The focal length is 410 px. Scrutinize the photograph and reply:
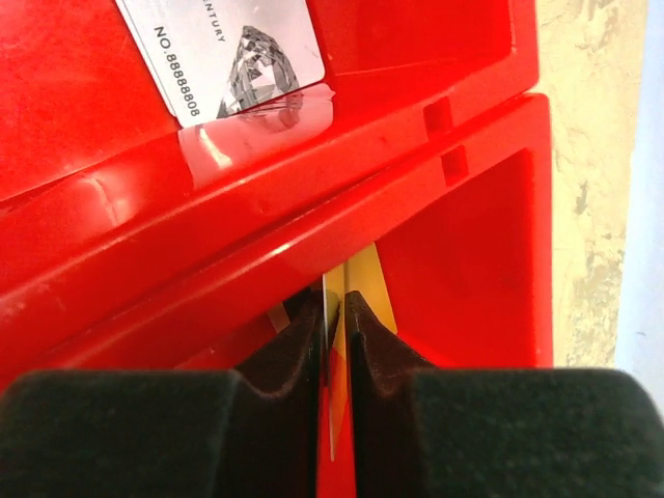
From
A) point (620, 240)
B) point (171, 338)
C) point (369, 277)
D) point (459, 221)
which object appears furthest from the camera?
point (620, 240)

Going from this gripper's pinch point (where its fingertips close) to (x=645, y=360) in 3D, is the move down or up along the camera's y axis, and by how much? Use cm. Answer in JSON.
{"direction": "down", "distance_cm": 8.8}

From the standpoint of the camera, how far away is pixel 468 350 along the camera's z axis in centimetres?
14.9

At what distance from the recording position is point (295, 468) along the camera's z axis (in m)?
0.068

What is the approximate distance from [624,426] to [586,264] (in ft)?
1.041

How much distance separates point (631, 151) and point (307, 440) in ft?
1.079

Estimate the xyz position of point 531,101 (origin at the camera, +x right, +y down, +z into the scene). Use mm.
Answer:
(43, -34, 89)

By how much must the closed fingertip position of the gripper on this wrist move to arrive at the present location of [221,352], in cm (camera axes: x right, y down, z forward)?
(-4.1, 1.9, -0.4)

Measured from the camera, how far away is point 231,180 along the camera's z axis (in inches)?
2.38

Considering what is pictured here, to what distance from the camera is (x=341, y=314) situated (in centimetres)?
14.0

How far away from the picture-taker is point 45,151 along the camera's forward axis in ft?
0.347

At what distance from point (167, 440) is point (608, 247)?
36.4 centimetres

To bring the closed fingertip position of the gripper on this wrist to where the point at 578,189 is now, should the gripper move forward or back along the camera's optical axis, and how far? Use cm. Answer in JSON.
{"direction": "forward", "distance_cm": 11.9}

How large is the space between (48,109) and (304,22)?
0.261ft

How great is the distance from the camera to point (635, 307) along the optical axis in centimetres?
37.5

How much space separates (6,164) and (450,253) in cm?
12.6

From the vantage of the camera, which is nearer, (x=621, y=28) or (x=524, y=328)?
(x=524, y=328)

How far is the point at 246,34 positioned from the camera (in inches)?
4.86

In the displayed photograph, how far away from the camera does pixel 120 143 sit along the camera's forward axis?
11.4cm

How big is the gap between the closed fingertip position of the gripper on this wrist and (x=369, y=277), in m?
0.027

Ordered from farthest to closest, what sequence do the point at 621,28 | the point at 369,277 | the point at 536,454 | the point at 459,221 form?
the point at 621,28
the point at 369,277
the point at 459,221
the point at 536,454

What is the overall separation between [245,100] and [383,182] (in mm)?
75

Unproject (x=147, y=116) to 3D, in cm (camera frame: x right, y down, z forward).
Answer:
(-5.5, -4.0, 11.6)

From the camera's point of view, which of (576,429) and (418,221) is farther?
(418,221)

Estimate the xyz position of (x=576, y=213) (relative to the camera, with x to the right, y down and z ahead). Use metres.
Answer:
(0.161, -0.028, 0.275)

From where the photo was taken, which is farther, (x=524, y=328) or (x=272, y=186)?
(x=524, y=328)

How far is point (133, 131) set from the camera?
11.5 cm
